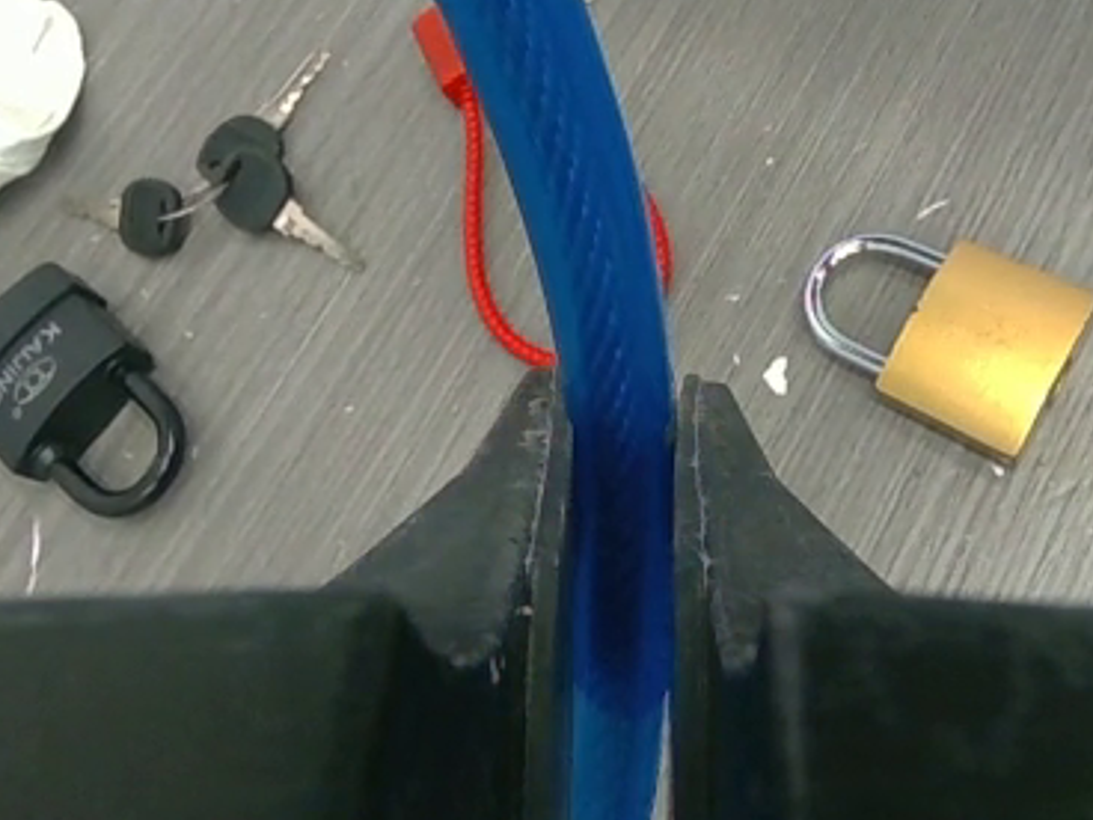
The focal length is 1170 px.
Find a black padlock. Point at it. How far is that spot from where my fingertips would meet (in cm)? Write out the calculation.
Where the fingertips would meet: at (615, 403), depth ≈ 14.9 cm
Black padlock: at (43, 375), depth ≈ 36.2 cm
Forward = object depth - fingertip depth = 36.2 - 14.9 = 21.3 cm
Right of the fingertips ≈ -18.2 cm
Down from the fingertips ≈ 1.6 cm
Distance = sqrt(forward^2 + right^2 + down^2) = sqrt(21.3^2 + (-18.2)^2 + 1.6^2) = 28.1 cm
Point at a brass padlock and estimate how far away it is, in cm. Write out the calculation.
Location: (984, 346)
Edges: (894, 402), (977, 244)
Apparent span = sqrt((977 - 894)^2 + (402 - 244)^2) = 178 px
Physical span ≈ 4.7 cm
Distance = focal length * physical span / apparent span = 1170 * 4.7 / 178 = 30.9 cm
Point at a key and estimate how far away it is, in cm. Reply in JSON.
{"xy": [259, 203], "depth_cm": 38.5}
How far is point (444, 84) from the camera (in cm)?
37.9
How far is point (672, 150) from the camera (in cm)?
36.1
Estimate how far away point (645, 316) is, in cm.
11.2
